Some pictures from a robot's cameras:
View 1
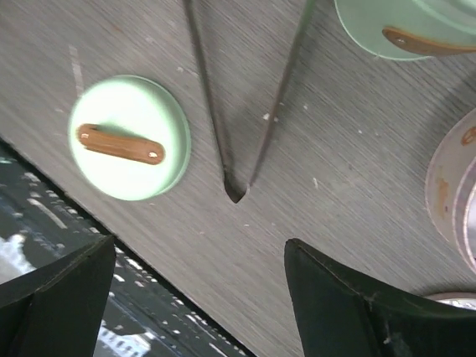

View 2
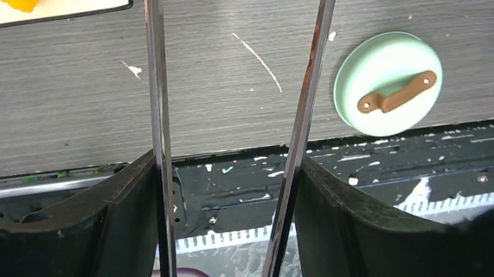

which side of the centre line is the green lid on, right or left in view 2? right
